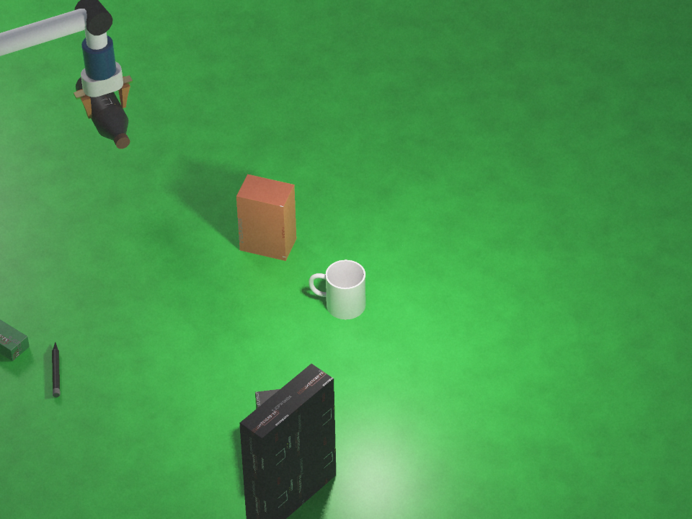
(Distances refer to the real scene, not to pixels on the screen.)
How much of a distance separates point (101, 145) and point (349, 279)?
691 mm

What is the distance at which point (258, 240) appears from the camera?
4897mm

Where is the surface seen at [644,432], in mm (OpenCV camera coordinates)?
(573, 331, 4590)

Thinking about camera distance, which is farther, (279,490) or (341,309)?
(341,309)

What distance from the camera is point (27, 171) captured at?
510.8 centimetres

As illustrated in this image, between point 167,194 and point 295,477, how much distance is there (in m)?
0.893

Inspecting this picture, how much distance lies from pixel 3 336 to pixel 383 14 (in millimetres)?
1264

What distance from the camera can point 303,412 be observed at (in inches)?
169.34

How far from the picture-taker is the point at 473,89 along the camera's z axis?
527.1 cm

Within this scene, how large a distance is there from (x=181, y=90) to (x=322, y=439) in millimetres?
1164

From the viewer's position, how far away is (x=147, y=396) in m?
4.669

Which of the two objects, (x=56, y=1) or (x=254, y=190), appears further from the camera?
(x=56, y=1)

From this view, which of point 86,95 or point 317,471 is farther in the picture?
point 86,95

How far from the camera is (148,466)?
4549 mm

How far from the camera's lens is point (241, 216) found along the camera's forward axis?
15.953 feet

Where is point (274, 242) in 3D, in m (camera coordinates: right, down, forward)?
(-0.145, -0.035, 4.885)

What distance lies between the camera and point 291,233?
4.909m
